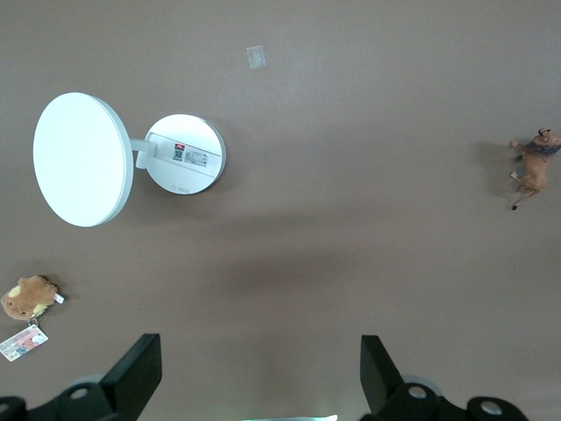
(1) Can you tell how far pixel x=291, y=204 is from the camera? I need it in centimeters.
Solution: 54.9 cm
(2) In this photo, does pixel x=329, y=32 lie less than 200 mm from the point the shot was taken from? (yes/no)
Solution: no
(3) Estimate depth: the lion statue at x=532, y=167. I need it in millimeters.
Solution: 498 mm
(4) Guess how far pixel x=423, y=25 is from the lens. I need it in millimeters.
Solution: 492 mm
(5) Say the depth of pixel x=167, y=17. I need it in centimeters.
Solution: 48.6 cm
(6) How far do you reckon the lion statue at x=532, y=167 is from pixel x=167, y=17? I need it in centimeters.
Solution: 57.7 cm
